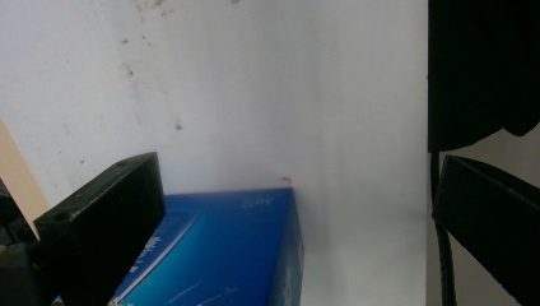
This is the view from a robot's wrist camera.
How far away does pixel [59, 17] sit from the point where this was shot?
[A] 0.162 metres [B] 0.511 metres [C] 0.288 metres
C
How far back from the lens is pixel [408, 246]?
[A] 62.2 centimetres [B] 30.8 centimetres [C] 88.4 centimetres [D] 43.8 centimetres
B
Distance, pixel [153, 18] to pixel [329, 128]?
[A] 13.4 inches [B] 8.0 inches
B
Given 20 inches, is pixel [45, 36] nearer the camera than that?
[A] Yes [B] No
A
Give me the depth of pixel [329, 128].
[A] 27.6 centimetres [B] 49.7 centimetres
A
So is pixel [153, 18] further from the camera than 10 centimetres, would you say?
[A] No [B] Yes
B
